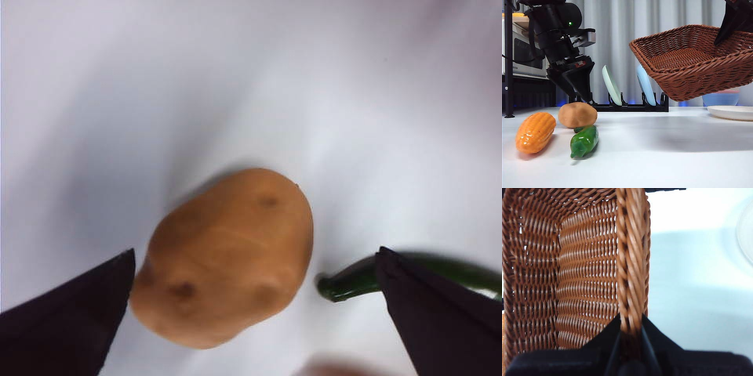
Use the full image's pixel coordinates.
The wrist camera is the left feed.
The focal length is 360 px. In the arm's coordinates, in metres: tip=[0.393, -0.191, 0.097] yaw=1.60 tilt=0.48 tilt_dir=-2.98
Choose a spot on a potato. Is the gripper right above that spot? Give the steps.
Potato: at (223, 257)
Going straight down, the gripper lands at: (258, 258)
Offset right in the image: about -0.013 m
Offset up in the image: about 0.000 m
Image right, in the arm's axes = (cos(yaw), sin(yaw)) = (cos(1.60), sin(1.60)) = (-0.029, 1.000)
Image up, in the arm's axes = (-sin(yaw), cos(yaw)) = (-1.000, -0.029)
Move = offset right * image right + offset up * image up = -0.013 * (-0.029, 1.000) + 0.000 * (-1.000, -0.029) = (0.000, -0.013) m
Target = tip + move = (0.393, -0.191) + (0.000, -0.013) = (0.393, -0.204) m
Length of the move = sqrt(0.000^2 + (-0.013)^2) = 0.013 m
Lined up (within 0.02 m)? 0.013 < 0.02, so yes
